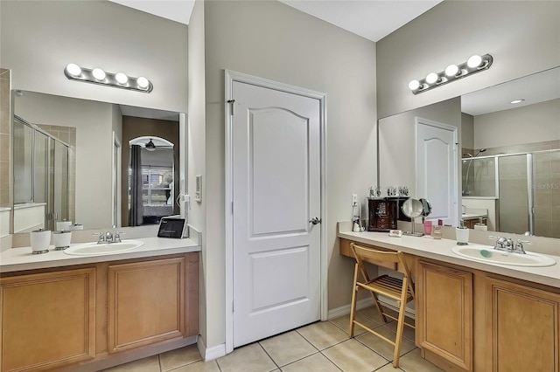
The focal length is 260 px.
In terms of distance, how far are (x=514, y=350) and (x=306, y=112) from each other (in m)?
2.12

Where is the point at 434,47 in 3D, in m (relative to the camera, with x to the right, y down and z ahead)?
(1.38, -1.24, 2.34)

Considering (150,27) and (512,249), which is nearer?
(512,249)

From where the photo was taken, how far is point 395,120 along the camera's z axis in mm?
2699

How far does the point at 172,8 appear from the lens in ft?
7.30

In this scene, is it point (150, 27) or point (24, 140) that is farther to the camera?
point (150, 27)

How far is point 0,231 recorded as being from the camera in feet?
5.88

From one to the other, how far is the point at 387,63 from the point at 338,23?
0.67 meters

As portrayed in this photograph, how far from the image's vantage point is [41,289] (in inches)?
63.1

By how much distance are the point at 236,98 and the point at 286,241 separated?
4.14 ft

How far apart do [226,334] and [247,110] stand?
1.75m

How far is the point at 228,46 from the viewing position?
2.02 m

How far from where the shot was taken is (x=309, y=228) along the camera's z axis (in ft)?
7.91

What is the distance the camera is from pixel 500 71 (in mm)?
1931

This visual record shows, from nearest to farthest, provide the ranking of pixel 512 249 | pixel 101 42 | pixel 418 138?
pixel 512 249 → pixel 101 42 → pixel 418 138

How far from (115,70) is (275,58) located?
53.1 inches

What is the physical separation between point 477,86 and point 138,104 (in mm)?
2804

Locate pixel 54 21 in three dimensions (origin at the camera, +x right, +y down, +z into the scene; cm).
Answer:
(-171, -125, 199)

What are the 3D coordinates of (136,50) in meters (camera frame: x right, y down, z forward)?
(-1.24, -1.18, 2.26)

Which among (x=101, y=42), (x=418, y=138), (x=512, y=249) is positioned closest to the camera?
(x=512, y=249)

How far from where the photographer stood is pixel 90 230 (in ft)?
6.98

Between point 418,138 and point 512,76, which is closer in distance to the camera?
point 512,76

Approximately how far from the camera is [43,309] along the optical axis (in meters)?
1.61
